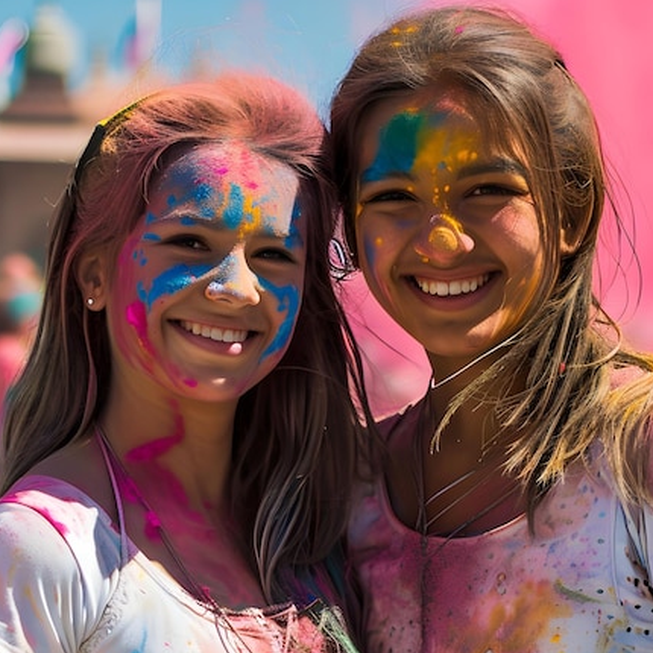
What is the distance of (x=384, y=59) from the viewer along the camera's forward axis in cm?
221

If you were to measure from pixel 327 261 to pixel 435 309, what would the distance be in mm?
256

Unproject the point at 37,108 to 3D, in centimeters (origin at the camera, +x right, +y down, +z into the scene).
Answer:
(-303, -228, 1417)

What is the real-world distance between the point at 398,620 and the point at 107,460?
52 cm

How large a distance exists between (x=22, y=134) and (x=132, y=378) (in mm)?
12322

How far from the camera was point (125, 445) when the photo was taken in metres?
2.18

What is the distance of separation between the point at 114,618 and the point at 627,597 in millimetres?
720

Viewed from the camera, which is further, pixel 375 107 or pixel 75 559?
pixel 375 107

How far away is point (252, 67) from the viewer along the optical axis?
2340mm

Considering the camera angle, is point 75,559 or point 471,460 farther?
point 471,460

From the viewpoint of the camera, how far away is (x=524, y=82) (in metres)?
2.10

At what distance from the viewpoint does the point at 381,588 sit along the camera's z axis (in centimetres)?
220

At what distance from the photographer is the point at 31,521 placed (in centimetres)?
187

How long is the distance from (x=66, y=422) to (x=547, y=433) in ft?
2.51

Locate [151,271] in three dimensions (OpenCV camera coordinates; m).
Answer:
(-0.27, -0.09, 2.11)

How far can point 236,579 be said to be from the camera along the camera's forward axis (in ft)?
6.98

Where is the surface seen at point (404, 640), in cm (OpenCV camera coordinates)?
(12, 49, 212)

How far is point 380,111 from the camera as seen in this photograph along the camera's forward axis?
2211 mm

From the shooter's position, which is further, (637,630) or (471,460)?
(471,460)

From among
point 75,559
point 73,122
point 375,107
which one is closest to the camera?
point 75,559

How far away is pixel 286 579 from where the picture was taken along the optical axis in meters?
2.19

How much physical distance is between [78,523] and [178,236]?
1.57 feet

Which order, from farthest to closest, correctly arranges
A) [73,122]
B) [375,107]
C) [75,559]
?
[73,122]
[375,107]
[75,559]
